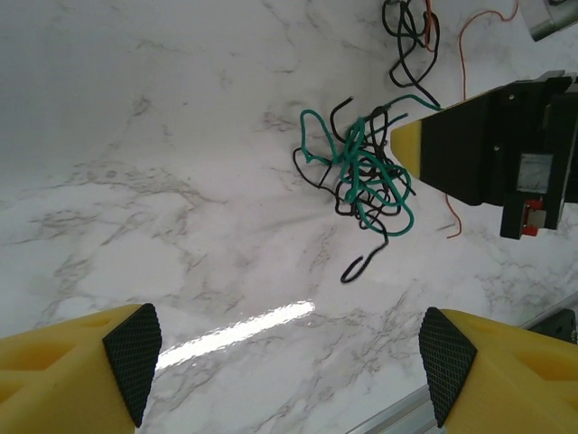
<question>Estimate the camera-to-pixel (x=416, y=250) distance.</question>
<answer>Roughly 32.9 cm.</answer>
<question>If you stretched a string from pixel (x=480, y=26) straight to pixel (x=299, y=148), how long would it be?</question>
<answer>Roughly 26.6 cm.</answer>
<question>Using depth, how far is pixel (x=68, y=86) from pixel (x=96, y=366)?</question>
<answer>Roughly 18.0 cm.</answer>
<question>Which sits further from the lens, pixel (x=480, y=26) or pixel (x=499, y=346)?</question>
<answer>Pixel (x=480, y=26).</answer>
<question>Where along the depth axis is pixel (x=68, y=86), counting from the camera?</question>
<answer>Roughly 19.2 cm.</answer>
